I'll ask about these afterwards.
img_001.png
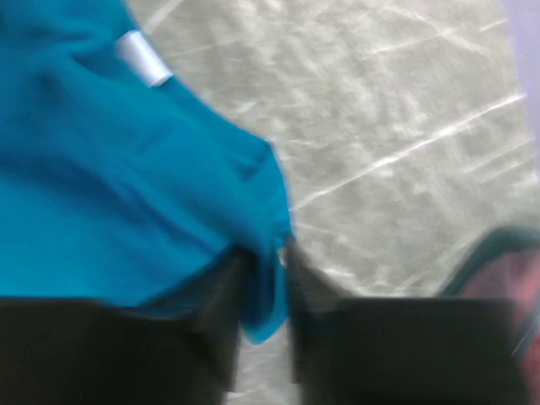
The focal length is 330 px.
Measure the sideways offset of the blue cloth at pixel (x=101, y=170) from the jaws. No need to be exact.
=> left by 3in
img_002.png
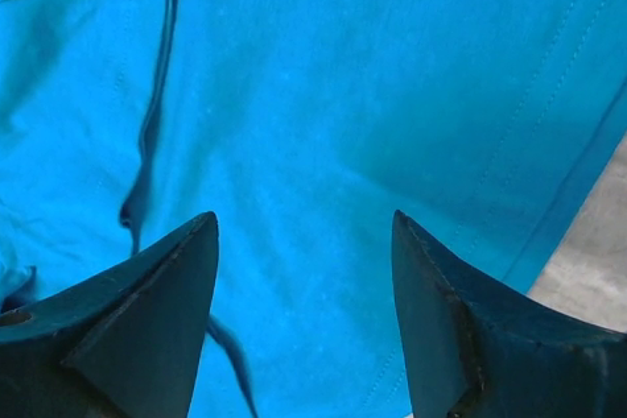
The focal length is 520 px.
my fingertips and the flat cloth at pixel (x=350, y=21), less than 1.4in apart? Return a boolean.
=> false
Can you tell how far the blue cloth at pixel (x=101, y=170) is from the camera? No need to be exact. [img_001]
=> roughly 6in
